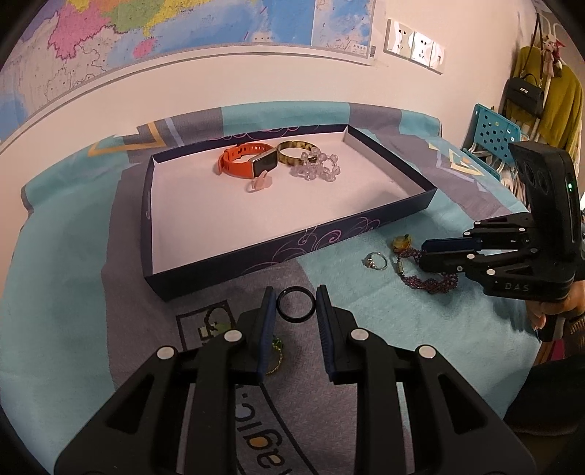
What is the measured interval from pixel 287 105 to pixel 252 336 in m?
0.384

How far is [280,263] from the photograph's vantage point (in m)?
0.176

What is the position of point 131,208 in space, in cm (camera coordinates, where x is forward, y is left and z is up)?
(20.1, 18.1, 3.1)

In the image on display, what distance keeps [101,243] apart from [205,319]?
0.146 meters

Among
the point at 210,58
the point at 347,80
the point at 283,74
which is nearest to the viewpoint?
the point at 210,58

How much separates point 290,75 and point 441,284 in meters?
0.387

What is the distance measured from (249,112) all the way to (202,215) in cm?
22.6

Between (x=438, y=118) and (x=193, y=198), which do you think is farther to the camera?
(x=438, y=118)

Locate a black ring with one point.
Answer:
(296, 318)

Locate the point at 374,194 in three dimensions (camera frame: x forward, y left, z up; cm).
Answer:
(25.0, -9.4, 4.9)

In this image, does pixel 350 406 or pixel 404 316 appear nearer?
pixel 350 406

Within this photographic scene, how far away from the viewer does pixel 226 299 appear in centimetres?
14.9

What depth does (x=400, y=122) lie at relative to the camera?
46.9 cm

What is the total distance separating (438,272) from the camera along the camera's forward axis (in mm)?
167

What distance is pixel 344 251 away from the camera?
18.8 centimetres

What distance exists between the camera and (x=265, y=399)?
106 millimetres

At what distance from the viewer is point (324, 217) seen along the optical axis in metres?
0.214

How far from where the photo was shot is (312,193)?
9.33 inches
